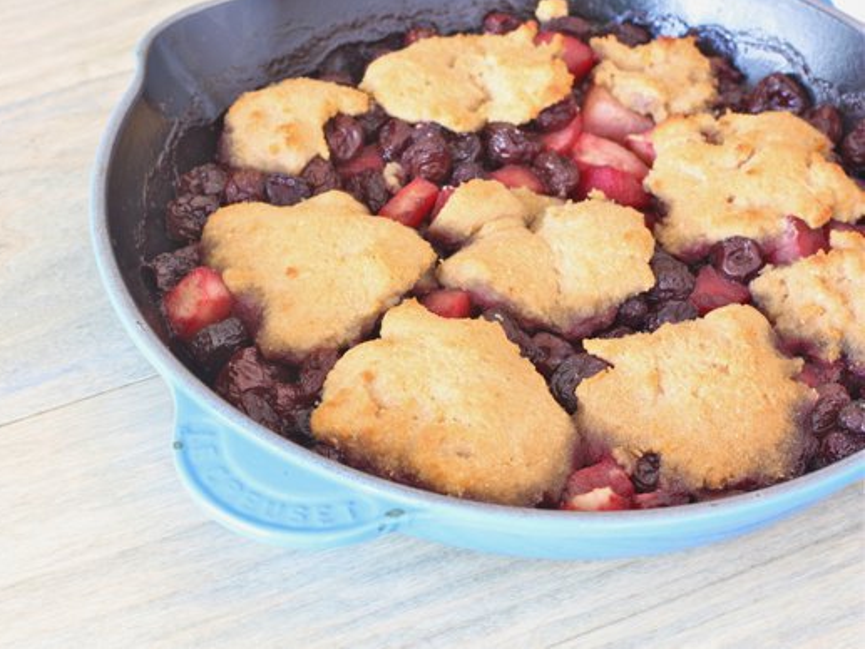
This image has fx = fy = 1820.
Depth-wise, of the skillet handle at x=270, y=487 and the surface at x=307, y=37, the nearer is the skillet handle at x=270, y=487.
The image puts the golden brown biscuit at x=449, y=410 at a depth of 60 cm.
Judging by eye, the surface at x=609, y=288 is 65 cm from the camera.
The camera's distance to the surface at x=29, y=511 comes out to 63 cm.
